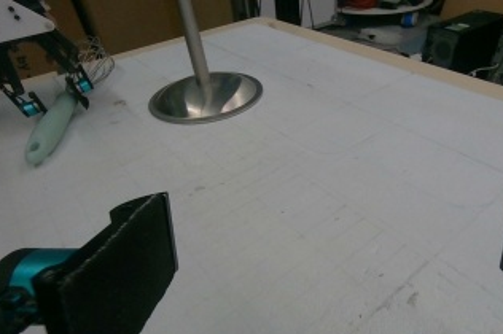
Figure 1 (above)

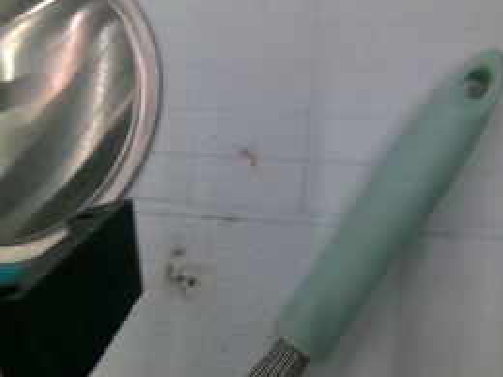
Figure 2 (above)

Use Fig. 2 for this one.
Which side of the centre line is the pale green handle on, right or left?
right
